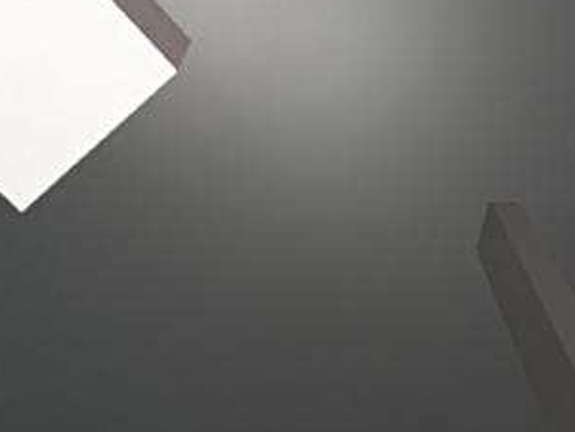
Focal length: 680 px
The box @ x=16, y=35 or pixel x=493, y=367: which one is farther away from the camera?
pixel x=493, y=367
Find the depth of pixel x=197, y=171.
13.9 inches
Say the depth of pixel x=570, y=195.
14.8 inches
which one is more distant pixel x=207, y=402 or pixel x=400, y=104
pixel x=207, y=402
I'd like the distance from the camera to pixel x=358, y=176.
14.2 inches
Roughly how far is the box @ x=16, y=35 from pixel x=493, y=367 in the actual scene?
12.4 inches
